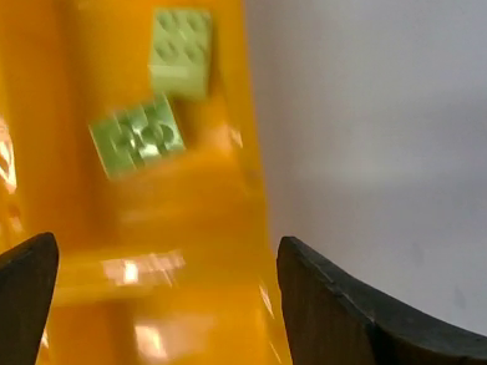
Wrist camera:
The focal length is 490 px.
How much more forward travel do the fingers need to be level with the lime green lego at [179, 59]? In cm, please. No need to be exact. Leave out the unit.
14
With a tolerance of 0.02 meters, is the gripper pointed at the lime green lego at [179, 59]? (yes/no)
no
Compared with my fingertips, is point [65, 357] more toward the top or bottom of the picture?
bottom
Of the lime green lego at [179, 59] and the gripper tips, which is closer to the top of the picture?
the lime green lego at [179, 59]
